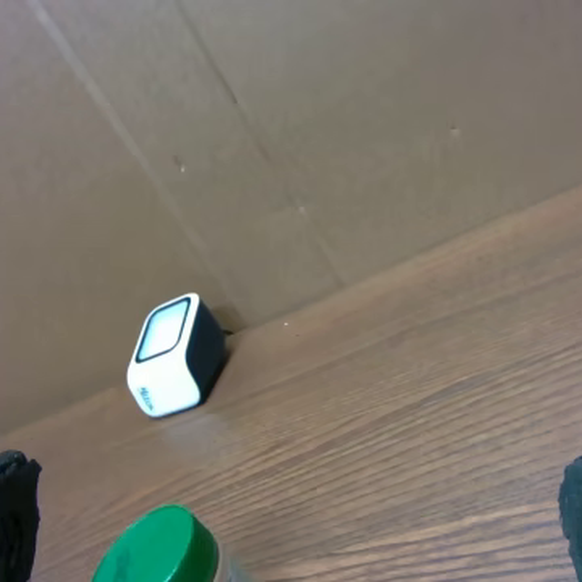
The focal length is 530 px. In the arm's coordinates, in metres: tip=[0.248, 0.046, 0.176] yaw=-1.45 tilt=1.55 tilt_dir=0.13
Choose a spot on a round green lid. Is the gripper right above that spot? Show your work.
Round green lid: pixel (164, 550)
Going straight down, the gripper lands: below the picture
Offset right in the picture ≈ -0.150 m
Offset up in the picture ≈ 0.116 m
Picture right, in the arm's axes = (cos(yaw), sin(yaw)) = (cos(-1.45), sin(-1.45)) = (0.121, -0.993)
Picture up, in the arm's axes = (-sin(yaw), cos(yaw)) = (0.993, 0.121)
Move = offset right × picture right + offset up × picture up = -0.150 × (0.121, -0.993) + 0.116 × (0.993, 0.121) = (0.097, 0.163) m
Target = tip + move = (0.248, 0.046) + (0.097, 0.163) = (0.345, 0.209) m
Distance to move = √(0.097² + 0.163²) = 0.190 m
Lined up (within 0.02 m)? 0.190 ≥ 0.02, so no
